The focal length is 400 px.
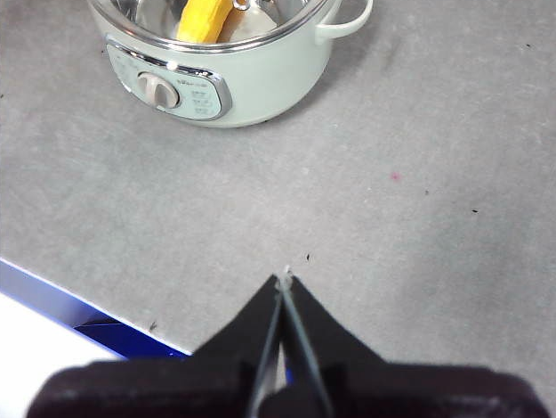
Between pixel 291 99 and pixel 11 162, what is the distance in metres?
0.307

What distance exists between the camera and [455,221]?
423 millimetres

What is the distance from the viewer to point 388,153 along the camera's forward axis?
0.448 meters

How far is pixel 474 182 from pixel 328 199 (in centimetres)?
16.3

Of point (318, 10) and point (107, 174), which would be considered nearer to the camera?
point (318, 10)

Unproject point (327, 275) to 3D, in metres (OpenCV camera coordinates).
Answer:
(0.050, 0.067, 0.403)

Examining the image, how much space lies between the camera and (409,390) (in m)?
0.054

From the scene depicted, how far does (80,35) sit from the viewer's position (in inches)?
19.43

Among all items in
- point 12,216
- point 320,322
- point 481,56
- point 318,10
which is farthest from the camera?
point 481,56

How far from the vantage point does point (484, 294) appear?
0.398m

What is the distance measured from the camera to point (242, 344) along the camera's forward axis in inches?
3.34

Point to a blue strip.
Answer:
(48, 292)

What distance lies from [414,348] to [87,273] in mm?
324

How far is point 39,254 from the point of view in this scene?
40.4cm

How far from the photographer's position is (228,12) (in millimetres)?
438

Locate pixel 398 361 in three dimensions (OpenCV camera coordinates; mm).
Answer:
(113, 143, 377)

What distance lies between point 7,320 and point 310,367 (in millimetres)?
409

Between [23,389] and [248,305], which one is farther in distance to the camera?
[23,389]
